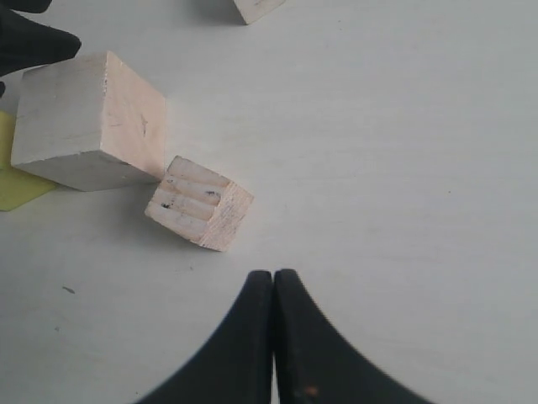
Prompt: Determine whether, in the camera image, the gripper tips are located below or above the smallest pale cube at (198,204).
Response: below

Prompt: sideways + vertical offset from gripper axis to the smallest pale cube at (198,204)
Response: left 4.7cm, down 3.8cm

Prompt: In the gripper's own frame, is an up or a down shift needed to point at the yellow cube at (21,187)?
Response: down

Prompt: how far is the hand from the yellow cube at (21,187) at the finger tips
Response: 34.1cm

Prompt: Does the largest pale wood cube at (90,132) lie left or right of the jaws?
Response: left

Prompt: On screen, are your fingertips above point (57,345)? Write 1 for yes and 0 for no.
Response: 1

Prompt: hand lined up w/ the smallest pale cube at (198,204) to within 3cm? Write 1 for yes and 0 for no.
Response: 0

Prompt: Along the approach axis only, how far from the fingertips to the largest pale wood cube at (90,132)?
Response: 18.5cm

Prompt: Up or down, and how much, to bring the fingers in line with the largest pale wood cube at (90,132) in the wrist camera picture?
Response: up 0.7cm

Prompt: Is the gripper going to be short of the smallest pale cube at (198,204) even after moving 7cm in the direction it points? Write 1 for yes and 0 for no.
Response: 1

